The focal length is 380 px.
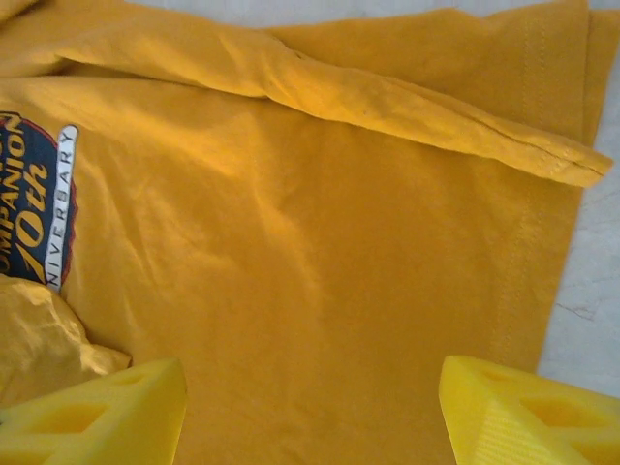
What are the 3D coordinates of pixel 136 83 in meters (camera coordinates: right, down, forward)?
(-0.119, -0.105, 0.265)

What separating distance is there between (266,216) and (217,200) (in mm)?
37

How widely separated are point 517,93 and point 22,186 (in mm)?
363

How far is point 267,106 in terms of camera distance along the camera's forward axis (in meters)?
0.223

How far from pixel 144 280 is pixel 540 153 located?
243mm

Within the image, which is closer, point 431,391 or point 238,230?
point 431,391

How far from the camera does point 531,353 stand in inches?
6.78

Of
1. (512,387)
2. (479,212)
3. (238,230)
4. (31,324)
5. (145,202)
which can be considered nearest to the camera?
(512,387)

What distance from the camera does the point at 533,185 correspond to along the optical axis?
0.170m

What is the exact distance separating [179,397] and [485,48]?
19.0 centimetres

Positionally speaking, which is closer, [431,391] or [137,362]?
[431,391]

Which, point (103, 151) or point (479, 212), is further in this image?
point (103, 151)

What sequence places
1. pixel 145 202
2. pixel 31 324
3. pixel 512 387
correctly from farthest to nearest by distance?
pixel 31 324 → pixel 145 202 → pixel 512 387

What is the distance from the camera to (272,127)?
0.221 meters

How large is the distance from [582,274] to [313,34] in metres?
0.180

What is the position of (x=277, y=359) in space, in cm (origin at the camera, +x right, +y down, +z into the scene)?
(-1.6, 7.3, 22.0)

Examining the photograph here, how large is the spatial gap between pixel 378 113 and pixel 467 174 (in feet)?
0.172

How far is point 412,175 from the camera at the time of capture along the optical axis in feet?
0.624

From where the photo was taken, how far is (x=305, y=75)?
199 mm

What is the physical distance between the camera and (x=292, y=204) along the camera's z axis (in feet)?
0.713

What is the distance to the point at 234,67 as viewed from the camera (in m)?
0.210

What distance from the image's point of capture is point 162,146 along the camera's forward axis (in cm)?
25.6

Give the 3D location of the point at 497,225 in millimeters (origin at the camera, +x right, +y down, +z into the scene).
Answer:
(89, -4, 175)
